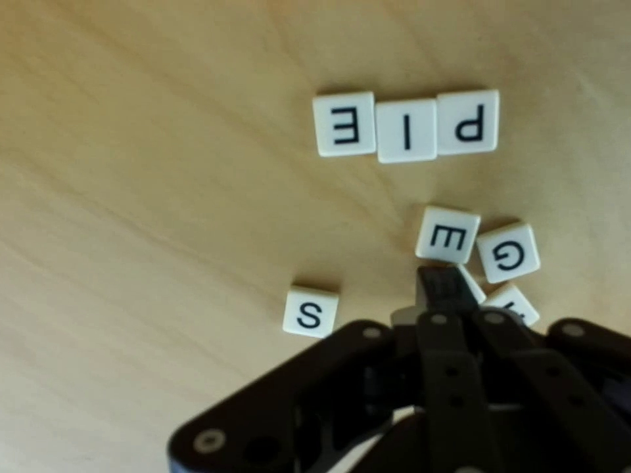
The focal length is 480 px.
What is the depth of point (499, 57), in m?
0.14
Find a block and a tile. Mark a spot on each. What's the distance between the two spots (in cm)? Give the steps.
Block: pixel (344, 110), depth ≈ 14.7 cm
Tile: pixel (405, 119), depth ≈ 14.8 cm
Offset in the image plane ≈ 1.9 cm
Depth offset = 14.8 − 14.7 = 0.1 cm
Distance = √(offset in the image plane² + depth offset²) = √(1.9² + 0.1²) = 1.9 cm
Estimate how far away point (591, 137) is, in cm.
15.4
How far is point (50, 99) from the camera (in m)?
0.15
